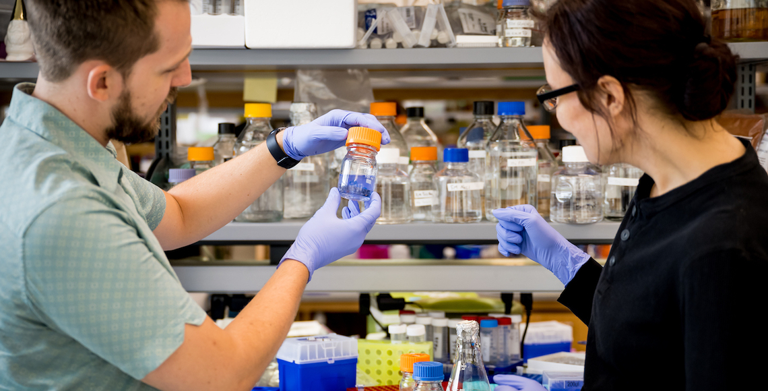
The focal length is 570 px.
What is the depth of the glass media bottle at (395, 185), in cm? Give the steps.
Edge pixels: (392, 147), (393, 223)
Real span ≈ 25.2 cm
Span in pixels = √((393 − 392)² + (223 − 147)²) = 76 px
Depth = focal length × real span ÷ span in pixels = 570 × 25.2 ÷ 76 = 189.0 cm
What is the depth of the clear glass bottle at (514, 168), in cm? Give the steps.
Edge pixels: (497, 103), (497, 220)
Real span ≈ 37.8 cm
Span in pixels = 220 − 103 = 117 px
Depth = focal length × real span ÷ span in pixels = 570 × 37.8 ÷ 117 = 184.2 cm
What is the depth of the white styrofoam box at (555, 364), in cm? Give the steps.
Edge pixels: (526, 364), (584, 361)
Real span ≈ 17.5 cm
Span in pixels = √((584 − 526)² + (364 − 361)²) = 58 px
Depth = focal length × real span ÷ span in pixels = 570 × 17.5 ÷ 58 = 172.0 cm
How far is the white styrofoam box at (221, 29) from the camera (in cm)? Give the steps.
Edge pixels: (191, 31), (244, 30)
Real span ≈ 15.2 cm
Span in pixels = √((244 − 191)² + (31 − 30)²) = 53 px
Depth = focal length × real span ÷ span in pixels = 570 × 15.2 ÷ 53 = 163.5 cm
